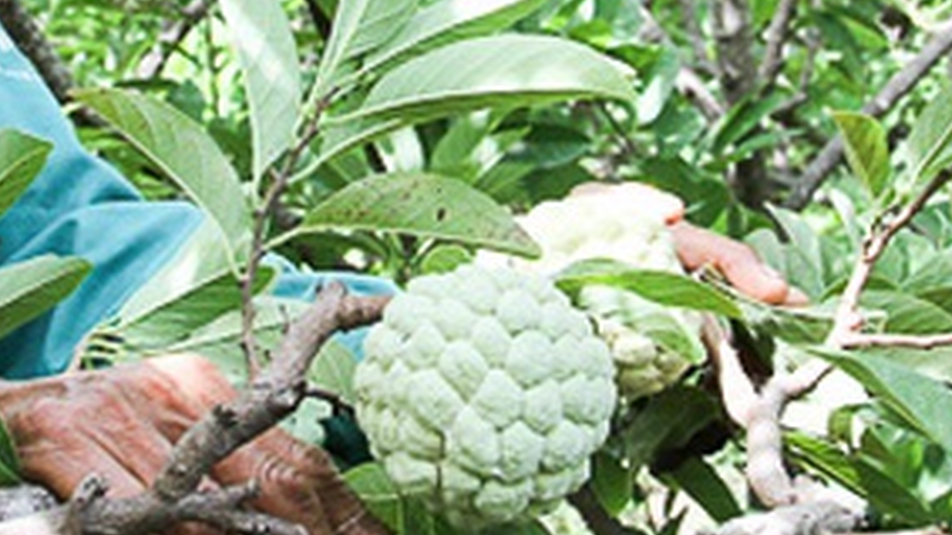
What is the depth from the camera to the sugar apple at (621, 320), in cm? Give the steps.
Edges: (587, 186), (676, 384)
Physical size across the line of sight ~ 12.4 cm
Size in pixels = sqrt((676 - 587)**2 + (384 - 186)**2) = 217 px
Focal length ~ 2410 px
Distance from the camera = focal length * physical size / size in pixels = 2410 * 12.4 / 217 = 137.7 cm
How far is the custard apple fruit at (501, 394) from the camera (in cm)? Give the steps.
Edges: (485, 260), (485, 527)
Physical size across the line of sight ~ 11.7 cm
Size in pixels = 527 - 260 = 267 px
Distance from the camera = focal length * physical size / size in pixels = 2410 * 11.7 / 267 = 105.6 cm
